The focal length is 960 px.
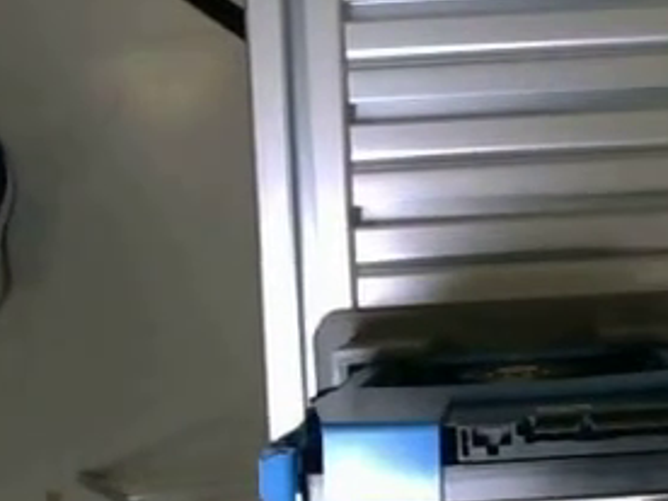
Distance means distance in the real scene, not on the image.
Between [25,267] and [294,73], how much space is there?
39.48 inches

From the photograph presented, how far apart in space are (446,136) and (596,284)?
81mm

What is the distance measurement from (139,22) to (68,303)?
1.218 ft

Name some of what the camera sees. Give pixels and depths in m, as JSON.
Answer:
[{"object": "disk", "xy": [523, 453], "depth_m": 0.211}]

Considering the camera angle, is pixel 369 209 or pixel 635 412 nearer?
pixel 635 412

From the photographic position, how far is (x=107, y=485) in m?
1.280

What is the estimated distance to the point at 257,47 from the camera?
380 mm

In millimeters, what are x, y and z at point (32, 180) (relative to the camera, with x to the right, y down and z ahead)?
(-379, -91, 1309)

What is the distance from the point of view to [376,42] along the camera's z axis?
372mm

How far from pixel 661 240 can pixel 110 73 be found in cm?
104.3

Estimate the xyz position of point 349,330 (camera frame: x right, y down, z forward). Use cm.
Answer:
(0.7, 3.0, 37.0)

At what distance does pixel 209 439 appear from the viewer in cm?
125.8

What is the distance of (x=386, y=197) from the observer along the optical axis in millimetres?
373

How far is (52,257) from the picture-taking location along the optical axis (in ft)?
4.278

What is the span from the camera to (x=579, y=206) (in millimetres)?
358

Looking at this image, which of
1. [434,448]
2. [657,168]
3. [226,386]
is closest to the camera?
[434,448]

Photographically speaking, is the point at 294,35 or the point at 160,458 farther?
the point at 160,458

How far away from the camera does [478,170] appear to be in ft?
1.198
